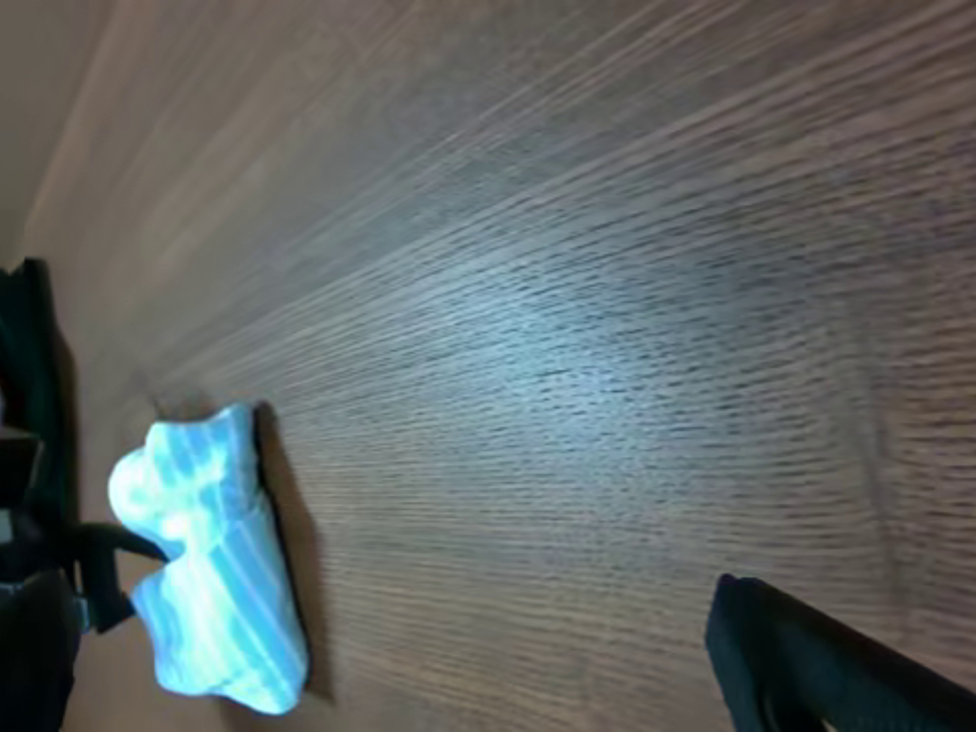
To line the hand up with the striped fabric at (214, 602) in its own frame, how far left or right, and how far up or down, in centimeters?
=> left by 8.1 and down by 13.2
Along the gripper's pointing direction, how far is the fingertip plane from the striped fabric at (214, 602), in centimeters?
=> 13.5
